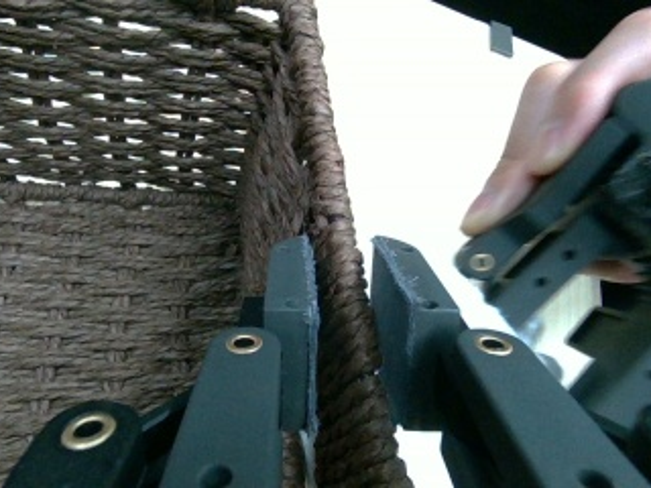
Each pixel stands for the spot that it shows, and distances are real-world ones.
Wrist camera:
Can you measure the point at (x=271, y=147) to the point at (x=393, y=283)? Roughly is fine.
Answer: 0.10 m.
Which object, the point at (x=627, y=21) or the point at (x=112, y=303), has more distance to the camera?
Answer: The point at (x=112, y=303).
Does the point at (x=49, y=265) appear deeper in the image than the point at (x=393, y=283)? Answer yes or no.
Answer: Yes.
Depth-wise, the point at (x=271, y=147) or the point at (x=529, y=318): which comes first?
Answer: The point at (x=529, y=318).
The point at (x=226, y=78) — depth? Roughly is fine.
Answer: 0.18 m.
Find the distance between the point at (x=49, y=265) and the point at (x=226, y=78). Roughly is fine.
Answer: 0.12 m.
